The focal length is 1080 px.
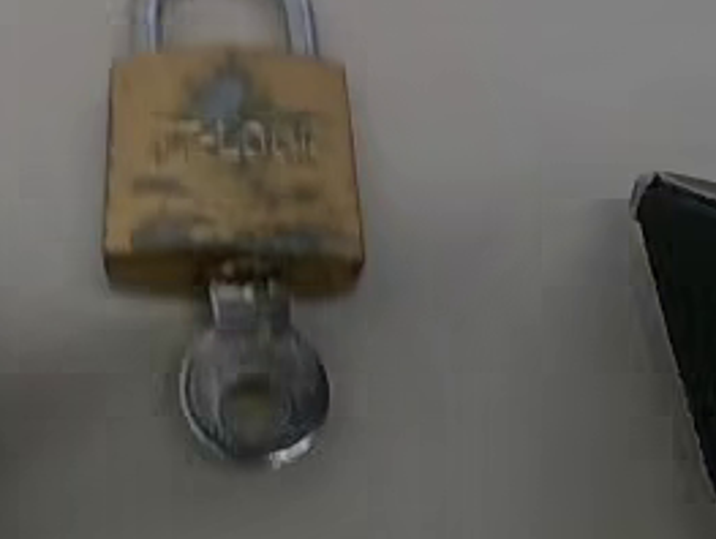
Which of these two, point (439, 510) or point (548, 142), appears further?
point (548, 142)

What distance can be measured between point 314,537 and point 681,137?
0.191ft

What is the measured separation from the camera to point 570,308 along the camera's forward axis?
0.105m

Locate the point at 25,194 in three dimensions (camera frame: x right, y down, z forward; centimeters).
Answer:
(-3.2, -0.7, 10.0)

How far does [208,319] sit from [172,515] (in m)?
0.018

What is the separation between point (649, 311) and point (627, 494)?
0.018 meters

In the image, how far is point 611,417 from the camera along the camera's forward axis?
10.0 centimetres

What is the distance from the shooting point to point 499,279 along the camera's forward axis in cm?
10.5

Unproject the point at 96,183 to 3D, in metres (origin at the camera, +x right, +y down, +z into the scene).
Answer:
(-0.025, -0.008, 0.102)

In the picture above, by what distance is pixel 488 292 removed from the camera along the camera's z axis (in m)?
0.104

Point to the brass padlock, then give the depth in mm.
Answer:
(235, 175), 94 mm

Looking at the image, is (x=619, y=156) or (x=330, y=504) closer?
(x=330, y=504)

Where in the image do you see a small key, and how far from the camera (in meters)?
(249, 379), 0.094 meters

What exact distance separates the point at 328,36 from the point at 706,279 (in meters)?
0.046

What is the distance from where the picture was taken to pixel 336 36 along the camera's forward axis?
0.116 metres

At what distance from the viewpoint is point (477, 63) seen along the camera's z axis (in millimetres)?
117

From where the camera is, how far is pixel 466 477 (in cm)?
9.5

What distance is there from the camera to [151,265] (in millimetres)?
93
